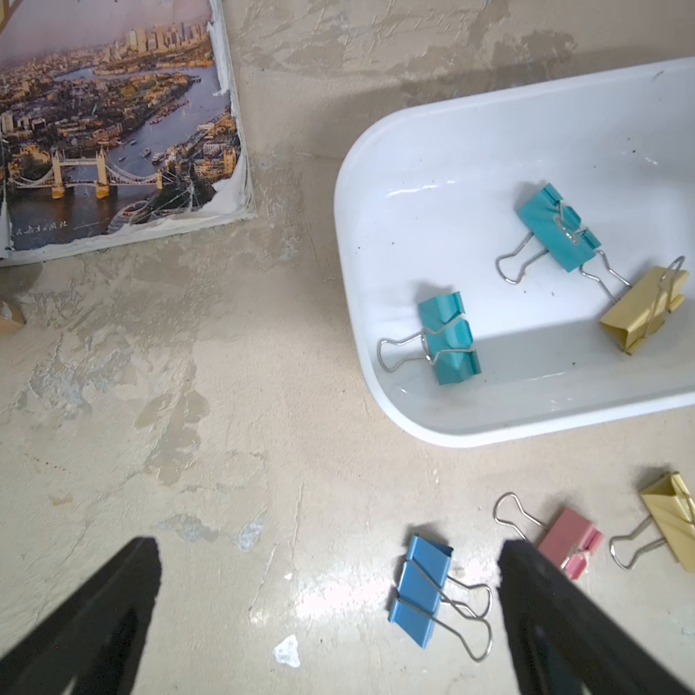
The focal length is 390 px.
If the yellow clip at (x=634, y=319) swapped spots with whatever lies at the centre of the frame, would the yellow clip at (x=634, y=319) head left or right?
Left.
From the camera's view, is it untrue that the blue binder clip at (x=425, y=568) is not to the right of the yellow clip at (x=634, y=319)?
No.
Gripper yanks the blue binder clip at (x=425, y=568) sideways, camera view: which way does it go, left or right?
Left.
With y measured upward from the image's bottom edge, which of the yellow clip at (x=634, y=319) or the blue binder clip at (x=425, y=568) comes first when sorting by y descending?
The yellow clip.
